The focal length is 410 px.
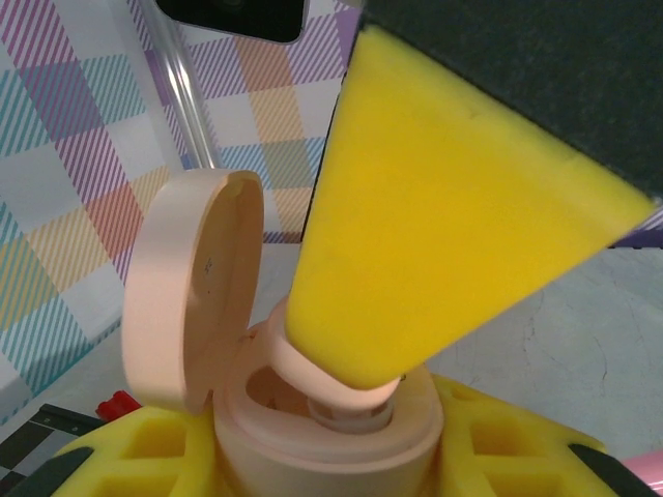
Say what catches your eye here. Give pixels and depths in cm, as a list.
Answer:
- peach charging case (342, 436): 5.4 cm
- hinged lid (186, 295): 4.9 cm

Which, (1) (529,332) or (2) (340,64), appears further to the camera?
(2) (340,64)

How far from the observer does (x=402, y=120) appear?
0.129ft

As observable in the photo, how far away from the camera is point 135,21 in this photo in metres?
0.638

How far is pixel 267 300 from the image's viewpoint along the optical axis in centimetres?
56.9

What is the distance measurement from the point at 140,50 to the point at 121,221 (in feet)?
0.920

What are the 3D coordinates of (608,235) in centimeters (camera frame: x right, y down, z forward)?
(2.6, -0.1, 3.8)

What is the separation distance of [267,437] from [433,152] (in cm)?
4.1

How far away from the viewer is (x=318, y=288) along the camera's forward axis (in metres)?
0.049

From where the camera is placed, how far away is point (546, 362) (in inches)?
15.13

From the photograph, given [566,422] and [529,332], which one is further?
[529,332]

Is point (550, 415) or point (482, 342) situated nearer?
point (550, 415)

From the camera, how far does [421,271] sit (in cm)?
4.5

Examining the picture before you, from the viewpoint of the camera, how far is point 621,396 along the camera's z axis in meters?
0.339

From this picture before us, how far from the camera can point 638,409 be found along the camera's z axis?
0.326 metres

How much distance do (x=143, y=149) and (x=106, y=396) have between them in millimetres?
389

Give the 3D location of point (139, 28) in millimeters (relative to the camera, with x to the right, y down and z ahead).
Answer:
(-299, -356, 647)

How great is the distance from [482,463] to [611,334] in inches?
17.25
